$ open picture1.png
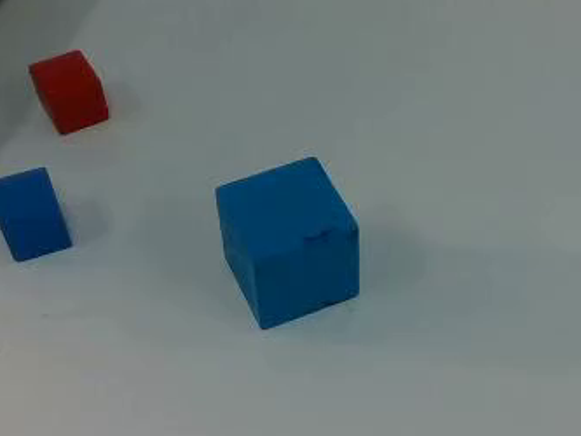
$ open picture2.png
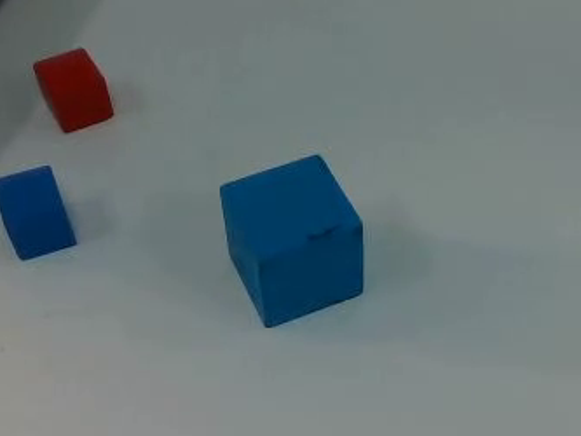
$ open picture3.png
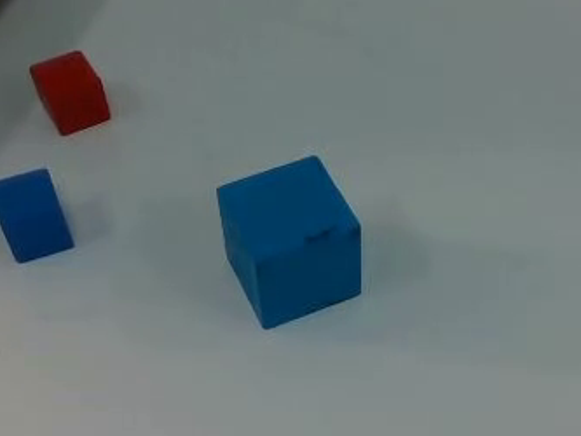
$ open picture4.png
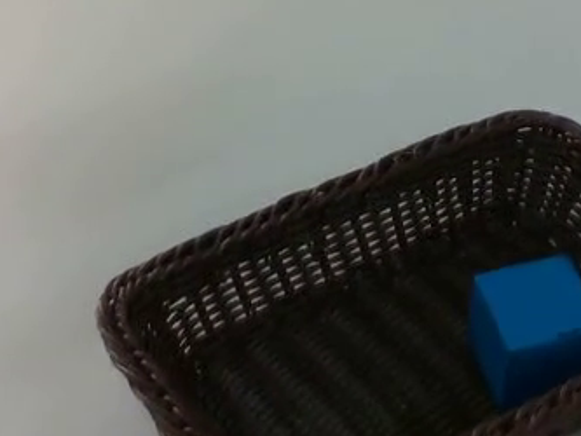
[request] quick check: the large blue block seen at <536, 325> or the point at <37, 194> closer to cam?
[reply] large blue block seen at <536, 325>
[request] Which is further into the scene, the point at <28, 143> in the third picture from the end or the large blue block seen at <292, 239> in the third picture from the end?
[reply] point at <28, 143> in the third picture from the end
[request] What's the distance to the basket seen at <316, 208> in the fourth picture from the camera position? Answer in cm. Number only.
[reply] 56.6
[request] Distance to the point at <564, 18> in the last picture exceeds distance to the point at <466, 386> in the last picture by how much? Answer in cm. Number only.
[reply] 27.7
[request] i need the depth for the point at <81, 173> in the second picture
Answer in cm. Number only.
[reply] 55.8
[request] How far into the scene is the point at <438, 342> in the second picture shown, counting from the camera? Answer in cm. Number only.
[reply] 47.2
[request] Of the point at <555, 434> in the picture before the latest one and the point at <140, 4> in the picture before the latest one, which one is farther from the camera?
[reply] point at <140, 4> in the picture before the latest one
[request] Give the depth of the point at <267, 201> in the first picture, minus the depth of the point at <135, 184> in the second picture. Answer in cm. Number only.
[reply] -7.9
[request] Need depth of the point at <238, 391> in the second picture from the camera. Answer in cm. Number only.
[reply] 45.9
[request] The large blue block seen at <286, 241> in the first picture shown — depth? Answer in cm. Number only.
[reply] 45.3
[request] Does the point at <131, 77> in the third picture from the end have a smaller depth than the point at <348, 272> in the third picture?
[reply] No
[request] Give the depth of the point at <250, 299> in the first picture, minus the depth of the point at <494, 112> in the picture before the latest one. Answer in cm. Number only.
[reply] -9.5
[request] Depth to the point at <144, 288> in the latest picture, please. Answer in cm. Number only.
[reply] 53.3
